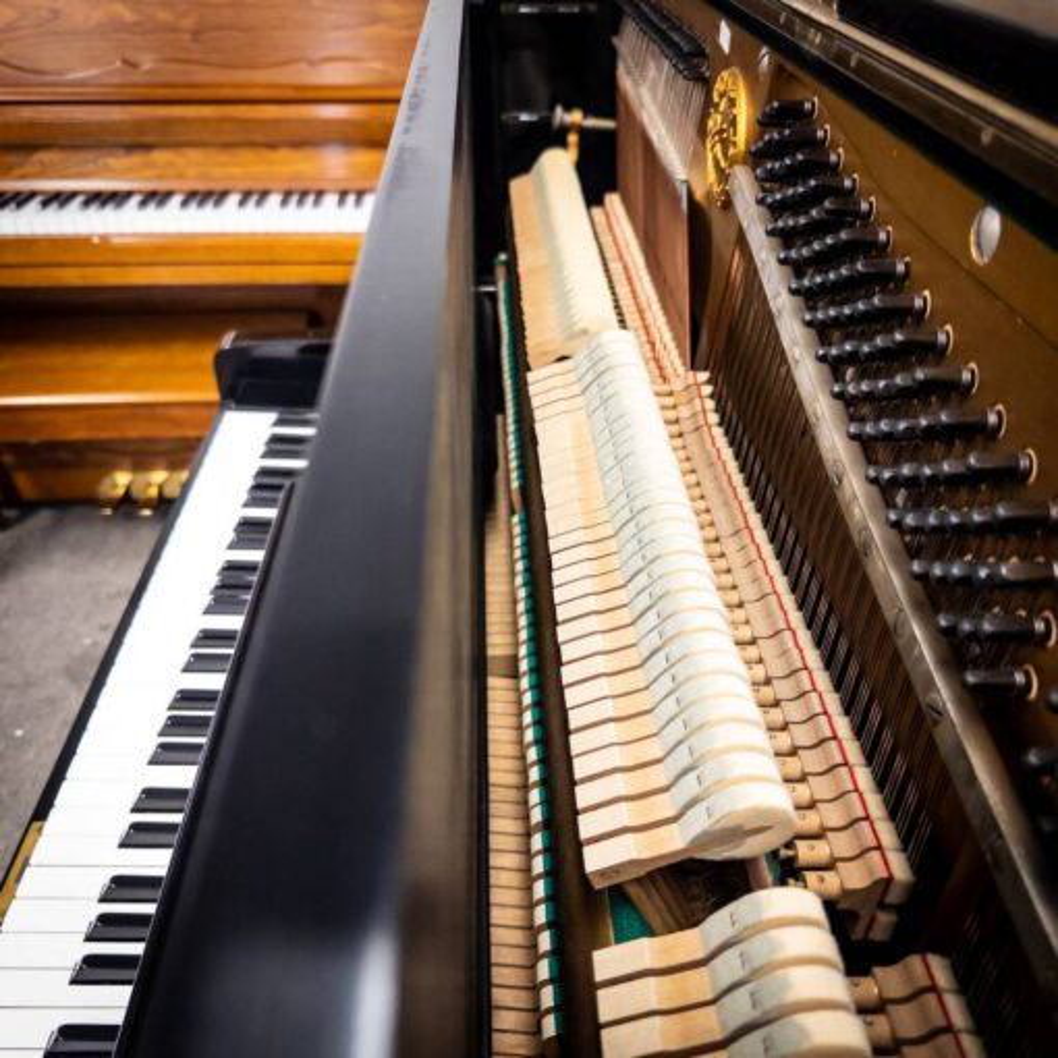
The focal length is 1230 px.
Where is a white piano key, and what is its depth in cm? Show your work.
Pixel: (96, 855)
Edges: (34, 853), (171, 857)
Apparent size = √((171 - 34)² + (857 - 853)²) = 137 px
Real size ≈ 11.0 cm
Depth = focal length × real size / apparent size = 1230 × 11.0 / 137 = 98.8 cm
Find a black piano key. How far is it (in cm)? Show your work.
Pixel: (104, 969)
Edges: (71, 973), (137, 965)
Apparent size = √((137 - 71)² + (973 - 965)²) = 66 px
Real size ≈ 5.0 cm
Depth = focal length × real size / apparent size = 1230 × 5.0 / 66 = 93.2 cm
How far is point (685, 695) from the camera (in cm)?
76.1
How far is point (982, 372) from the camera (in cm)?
73.0
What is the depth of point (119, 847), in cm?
98.9
